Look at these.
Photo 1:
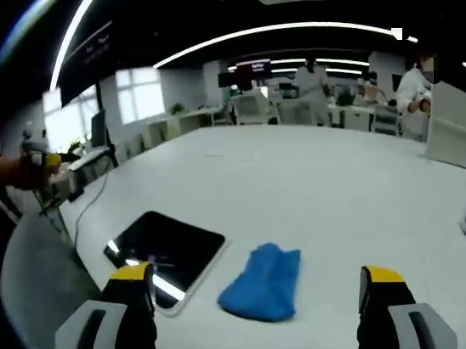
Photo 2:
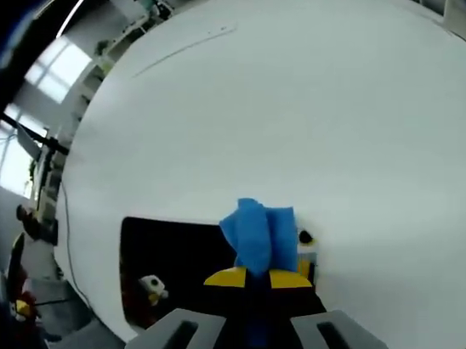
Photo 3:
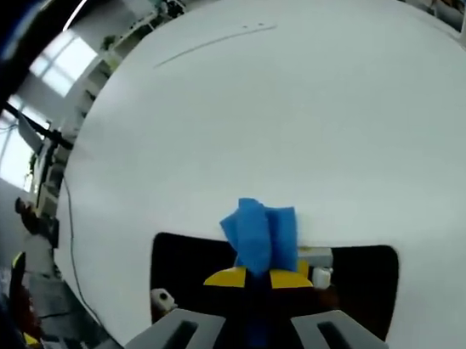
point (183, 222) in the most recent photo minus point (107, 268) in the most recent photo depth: -3 cm
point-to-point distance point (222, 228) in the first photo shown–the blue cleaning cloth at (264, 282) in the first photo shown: 15 cm
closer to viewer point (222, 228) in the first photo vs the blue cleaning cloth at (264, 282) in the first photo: the blue cleaning cloth at (264, 282) in the first photo
